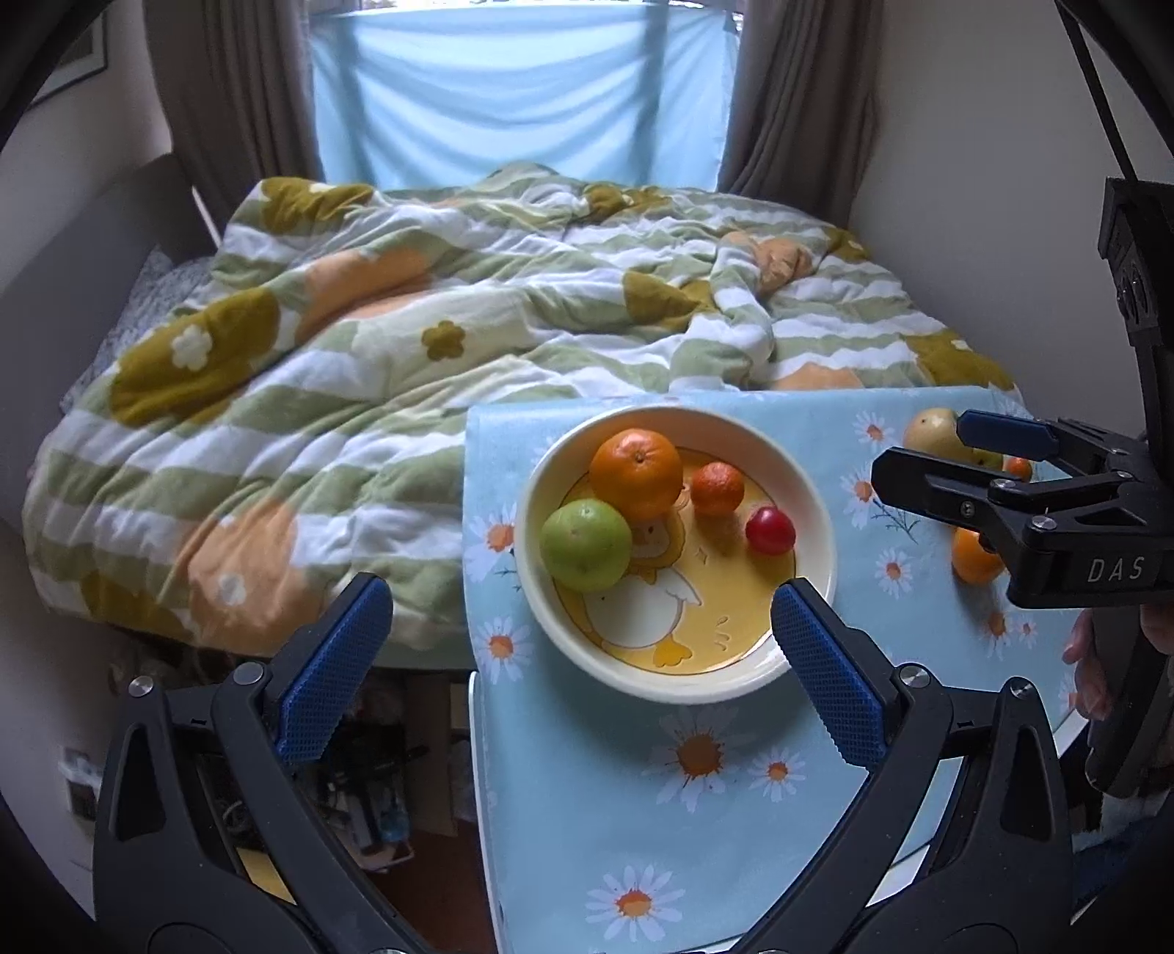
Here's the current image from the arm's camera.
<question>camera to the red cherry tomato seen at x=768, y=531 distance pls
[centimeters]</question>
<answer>Roughly 26.3 cm.</answer>
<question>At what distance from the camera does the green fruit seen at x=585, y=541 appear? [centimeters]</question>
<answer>Roughly 23.1 cm.</answer>
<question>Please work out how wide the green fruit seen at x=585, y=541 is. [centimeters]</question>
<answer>Roughly 5.0 cm.</answer>
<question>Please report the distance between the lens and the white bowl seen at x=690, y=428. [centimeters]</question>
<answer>Roughly 31.7 cm.</answer>
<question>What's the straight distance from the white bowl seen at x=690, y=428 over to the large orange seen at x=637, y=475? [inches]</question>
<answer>Roughly 3.1 in.</answer>
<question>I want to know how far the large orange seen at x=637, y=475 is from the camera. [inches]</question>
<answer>Roughly 10.3 in.</answer>
